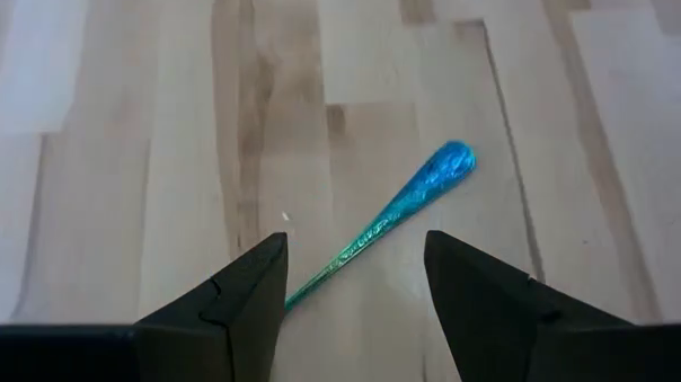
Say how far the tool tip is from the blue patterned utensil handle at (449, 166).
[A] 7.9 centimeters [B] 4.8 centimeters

A

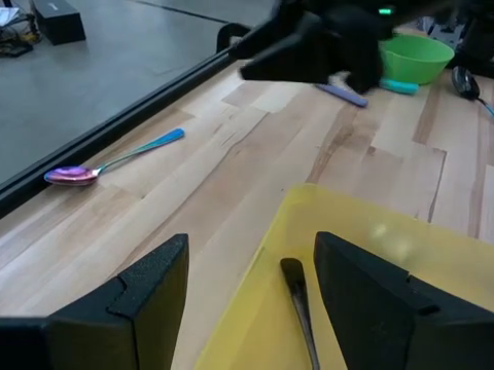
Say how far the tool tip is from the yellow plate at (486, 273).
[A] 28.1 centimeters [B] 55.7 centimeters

A

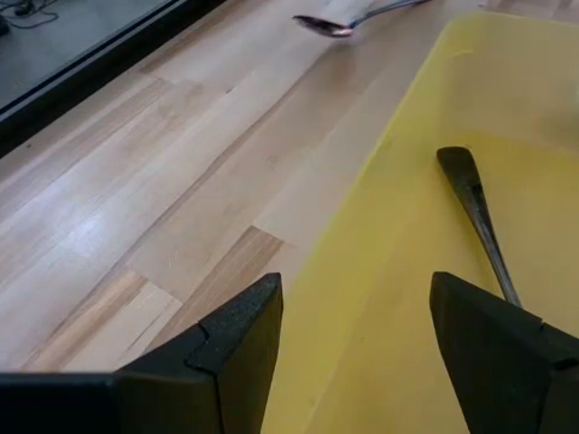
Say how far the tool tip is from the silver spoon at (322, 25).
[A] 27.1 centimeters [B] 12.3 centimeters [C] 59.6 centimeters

A

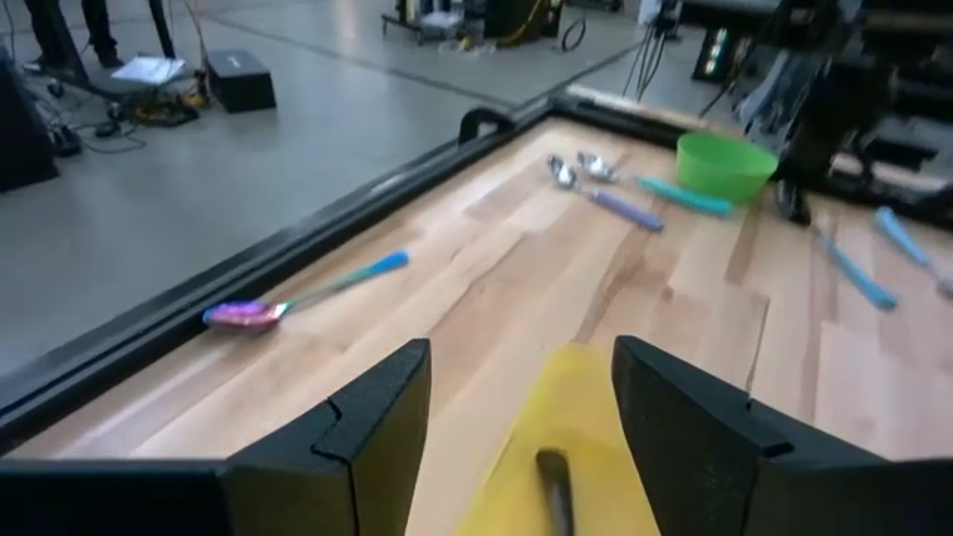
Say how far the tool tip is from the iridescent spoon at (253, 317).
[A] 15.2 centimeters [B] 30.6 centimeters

B

